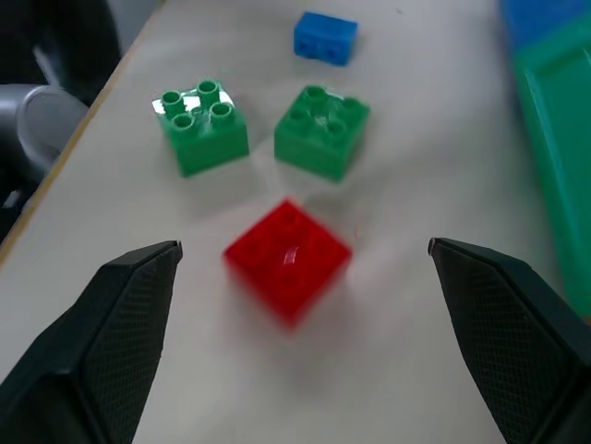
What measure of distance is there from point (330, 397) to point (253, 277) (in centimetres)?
4.5

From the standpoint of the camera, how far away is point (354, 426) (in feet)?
0.36

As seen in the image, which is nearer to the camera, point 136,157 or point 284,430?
point 284,430

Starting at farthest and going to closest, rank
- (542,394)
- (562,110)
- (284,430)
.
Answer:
(562,110) > (284,430) > (542,394)

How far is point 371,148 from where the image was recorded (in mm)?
174

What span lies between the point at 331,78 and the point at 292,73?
0.02 metres

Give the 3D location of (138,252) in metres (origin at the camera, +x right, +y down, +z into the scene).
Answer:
(-0.036, 0.007, 0.086)

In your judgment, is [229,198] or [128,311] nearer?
[128,311]

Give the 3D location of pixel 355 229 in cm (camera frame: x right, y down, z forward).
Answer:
(2.7, 0.4, 15.0)

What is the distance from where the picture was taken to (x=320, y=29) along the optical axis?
195mm

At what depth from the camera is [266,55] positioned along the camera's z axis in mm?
208

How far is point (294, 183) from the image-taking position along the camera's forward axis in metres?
0.16

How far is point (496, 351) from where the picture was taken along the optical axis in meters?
0.07

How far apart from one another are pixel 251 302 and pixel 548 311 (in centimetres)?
9.3

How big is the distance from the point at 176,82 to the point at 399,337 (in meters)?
0.17

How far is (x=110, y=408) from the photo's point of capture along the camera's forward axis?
0.06m

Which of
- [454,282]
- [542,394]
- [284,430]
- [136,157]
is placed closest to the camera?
[542,394]

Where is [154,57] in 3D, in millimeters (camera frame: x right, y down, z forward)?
(-76, -91, 203)

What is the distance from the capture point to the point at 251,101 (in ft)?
0.62

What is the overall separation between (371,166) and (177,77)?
4.54 inches

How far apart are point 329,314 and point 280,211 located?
0.134 feet

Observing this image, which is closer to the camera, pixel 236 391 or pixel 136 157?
pixel 236 391

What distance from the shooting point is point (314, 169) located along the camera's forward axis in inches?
6.43
